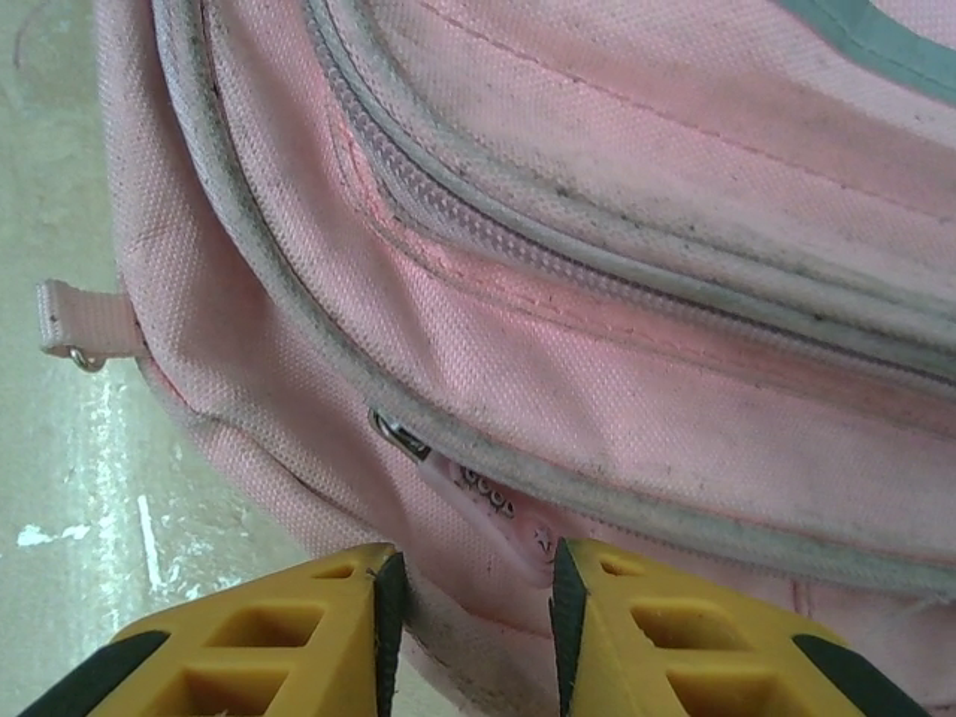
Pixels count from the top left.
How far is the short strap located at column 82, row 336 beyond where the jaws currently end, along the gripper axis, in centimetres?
approximately 1.2 cm

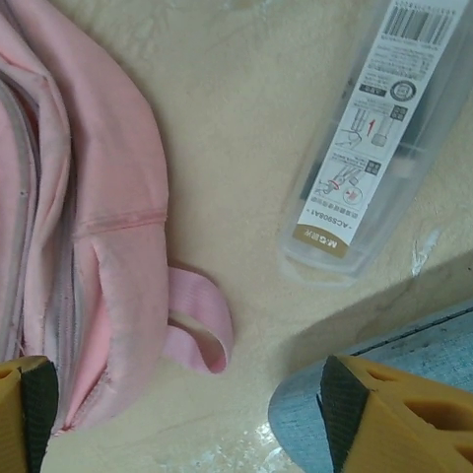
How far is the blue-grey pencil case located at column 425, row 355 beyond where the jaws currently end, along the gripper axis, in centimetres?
approximately 4.3 cm

